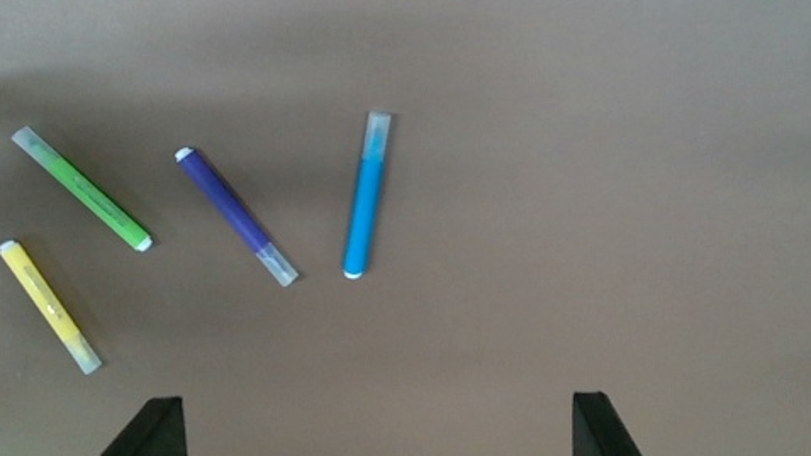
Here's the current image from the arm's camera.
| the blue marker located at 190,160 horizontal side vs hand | Left |
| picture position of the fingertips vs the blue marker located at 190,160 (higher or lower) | Lower |
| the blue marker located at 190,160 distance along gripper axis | 13 inches |
